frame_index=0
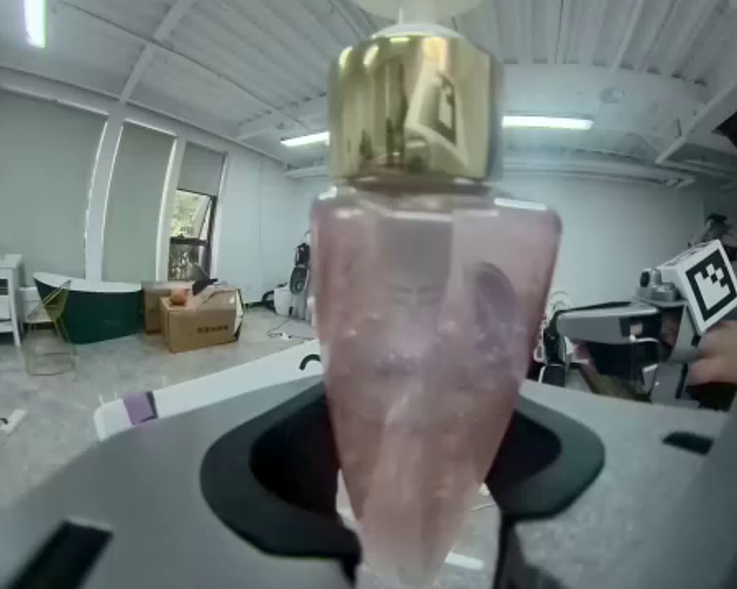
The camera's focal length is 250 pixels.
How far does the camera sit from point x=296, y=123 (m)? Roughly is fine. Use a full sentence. The picture puts point x=296, y=123 at a depth of 2.9 m.
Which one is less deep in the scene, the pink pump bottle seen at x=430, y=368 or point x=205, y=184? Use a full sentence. Comparing how far the pink pump bottle seen at x=430, y=368 and point x=205, y=184 are from the camera, the nearer is the pink pump bottle seen at x=430, y=368.
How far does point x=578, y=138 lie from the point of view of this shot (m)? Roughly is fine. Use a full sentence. From the look of it, point x=578, y=138 is 2.0 m from the camera.
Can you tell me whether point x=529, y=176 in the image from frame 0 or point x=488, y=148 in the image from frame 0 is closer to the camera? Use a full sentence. For point x=529, y=176 in the image from frame 0 versus point x=488, y=148 in the image from frame 0, closer to the camera is point x=488, y=148 in the image from frame 0.
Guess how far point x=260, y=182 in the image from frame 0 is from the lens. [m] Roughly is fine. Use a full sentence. Relative to the camera, point x=260, y=182 in the image from frame 0 sits at a depth of 4.2 m.
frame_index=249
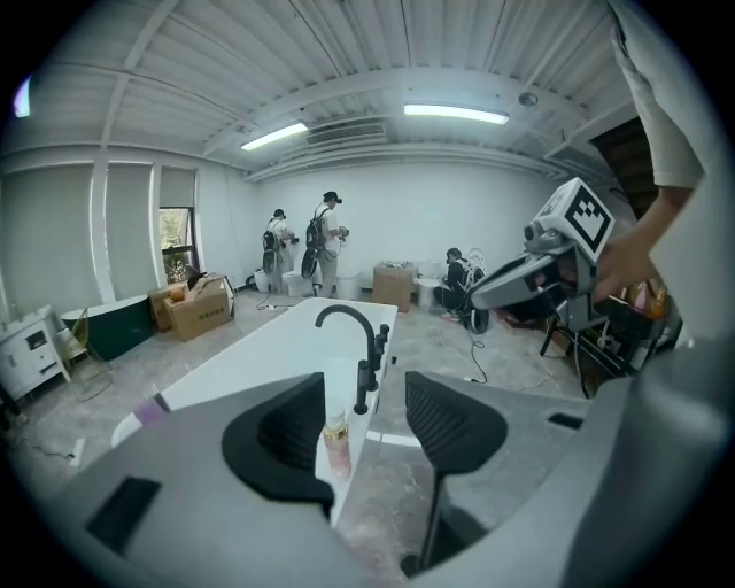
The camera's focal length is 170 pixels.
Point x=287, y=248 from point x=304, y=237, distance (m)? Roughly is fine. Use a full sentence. The segment joining point x=287, y=248 and point x=304, y=237 has a length of 0.5 m.
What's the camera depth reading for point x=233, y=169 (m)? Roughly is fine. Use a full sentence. The depth of point x=233, y=169 is 2.8 m.
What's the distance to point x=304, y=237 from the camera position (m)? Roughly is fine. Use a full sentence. The camera is separated from point x=304, y=237 by 3.6 m.
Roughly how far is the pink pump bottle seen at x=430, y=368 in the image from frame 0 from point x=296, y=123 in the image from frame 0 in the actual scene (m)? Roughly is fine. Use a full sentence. The pink pump bottle seen at x=430, y=368 in the image from frame 0 and point x=296, y=123 in the image from frame 0 are 3.8 m apart.
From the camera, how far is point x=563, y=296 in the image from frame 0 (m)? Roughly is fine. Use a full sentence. Point x=563, y=296 in the image from frame 0 has a depth from the camera of 2.7 m.
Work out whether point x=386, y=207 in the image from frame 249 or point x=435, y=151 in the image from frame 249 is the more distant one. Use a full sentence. Looking at point x=386, y=207 in the image from frame 249 and point x=435, y=151 in the image from frame 249, the one further back is point x=386, y=207 in the image from frame 249.
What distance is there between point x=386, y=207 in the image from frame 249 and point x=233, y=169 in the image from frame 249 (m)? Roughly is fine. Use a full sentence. In the real scene, point x=386, y=207 in the image from frame 249 and point x=233, y=169 in the image from frame 249 are separated by 3.5 m, point to point.
